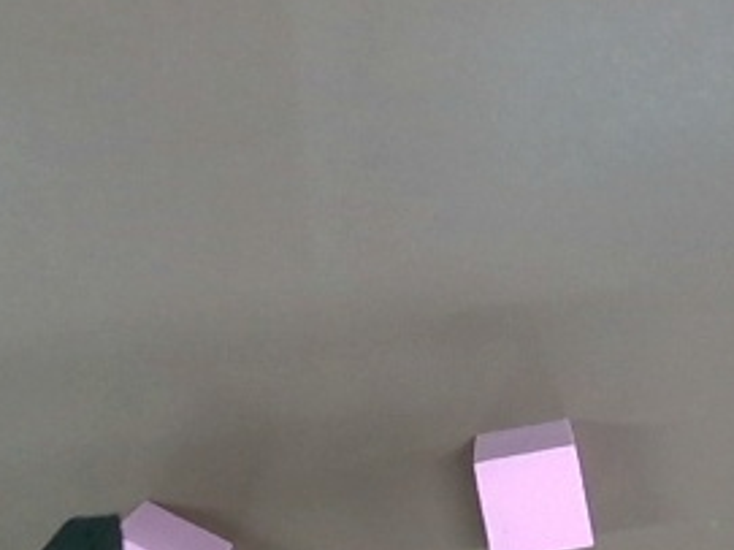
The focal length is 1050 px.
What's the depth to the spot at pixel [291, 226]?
About 0.684 metres.

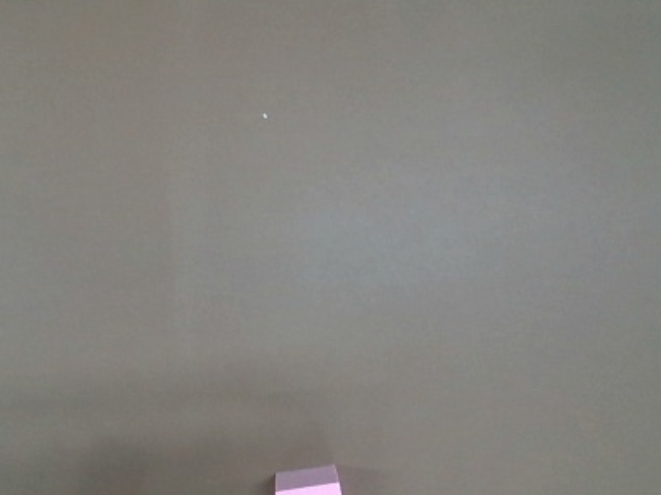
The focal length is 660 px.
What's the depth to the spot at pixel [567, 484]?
About 0.658 metres.

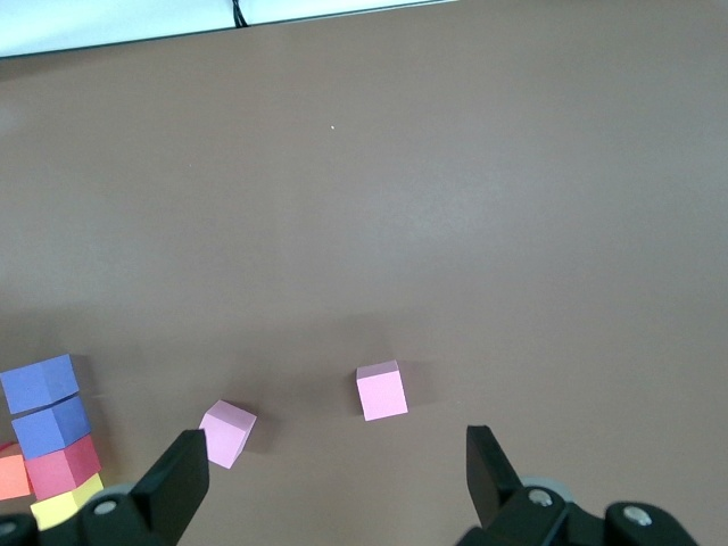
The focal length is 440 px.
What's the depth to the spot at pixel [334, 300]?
About 0.662 metres.

